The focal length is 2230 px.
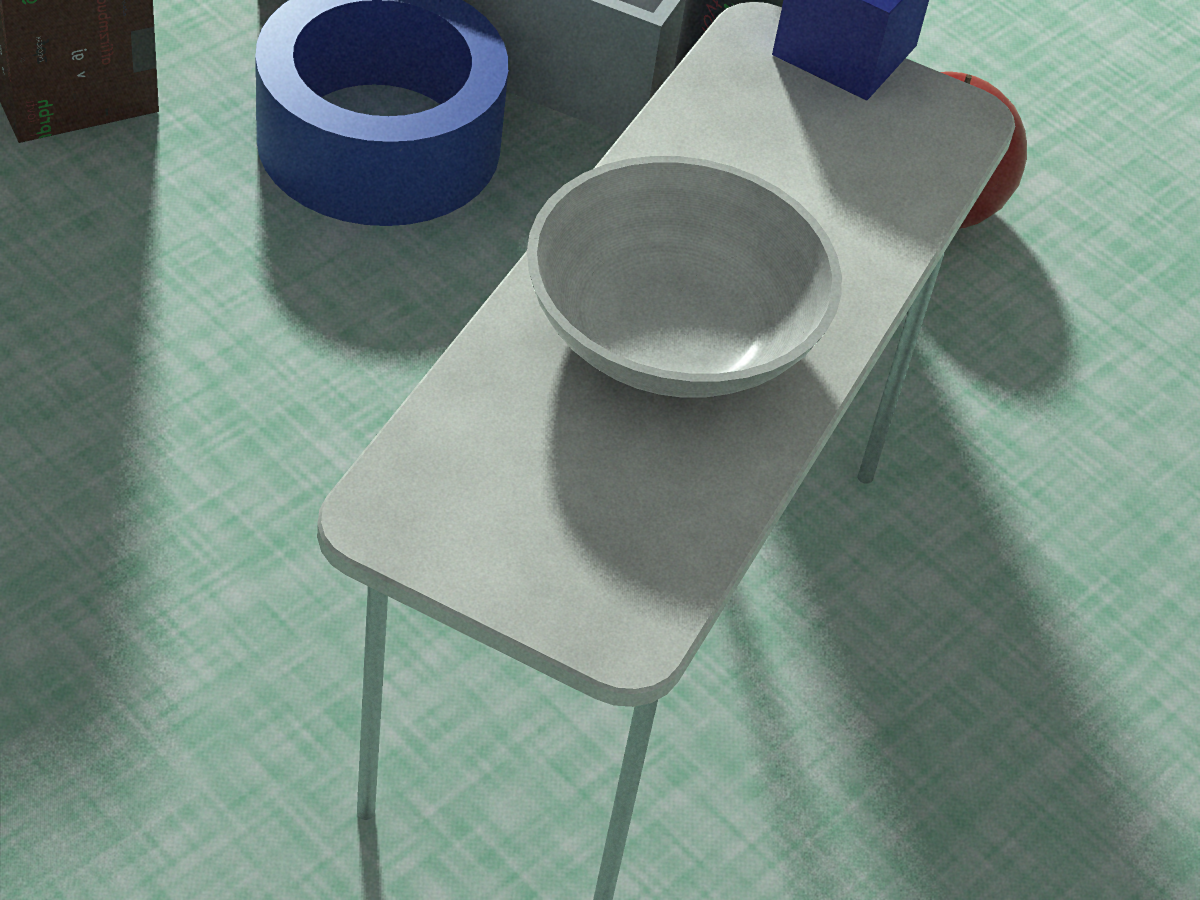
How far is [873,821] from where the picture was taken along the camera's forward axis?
2.571 ft

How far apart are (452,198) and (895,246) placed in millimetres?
290

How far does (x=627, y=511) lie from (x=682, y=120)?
0.171 m

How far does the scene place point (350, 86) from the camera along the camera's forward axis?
1.005 meters

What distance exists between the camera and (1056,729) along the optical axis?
0.818m

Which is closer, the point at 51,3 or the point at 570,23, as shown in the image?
the point at 51,3

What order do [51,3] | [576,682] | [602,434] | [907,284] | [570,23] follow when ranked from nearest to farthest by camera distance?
[576,682]
[602,434]
[907,284]
[51,3]
[570,23]

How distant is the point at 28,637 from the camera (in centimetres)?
79.5

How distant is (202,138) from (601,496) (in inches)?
16.11

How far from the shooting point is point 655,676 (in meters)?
0.596

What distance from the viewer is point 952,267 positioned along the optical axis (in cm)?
97.2

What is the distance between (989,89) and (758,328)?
1.065 feet

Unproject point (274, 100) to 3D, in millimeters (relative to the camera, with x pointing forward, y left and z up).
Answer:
(924, 135, 145)

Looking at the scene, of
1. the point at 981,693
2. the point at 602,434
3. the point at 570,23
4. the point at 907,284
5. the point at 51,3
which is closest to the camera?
the point at 602,434

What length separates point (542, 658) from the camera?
597mm

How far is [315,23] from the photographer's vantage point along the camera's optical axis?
0.963 metres

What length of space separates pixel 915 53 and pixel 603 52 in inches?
6.90

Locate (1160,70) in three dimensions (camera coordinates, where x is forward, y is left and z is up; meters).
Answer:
(1.077, -0.271, 0.184)

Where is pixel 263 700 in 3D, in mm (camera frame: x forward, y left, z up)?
(789, 119, -89)

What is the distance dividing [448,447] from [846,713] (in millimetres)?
239

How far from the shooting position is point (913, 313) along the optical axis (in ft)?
2.665

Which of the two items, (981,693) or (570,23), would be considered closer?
(981,693)
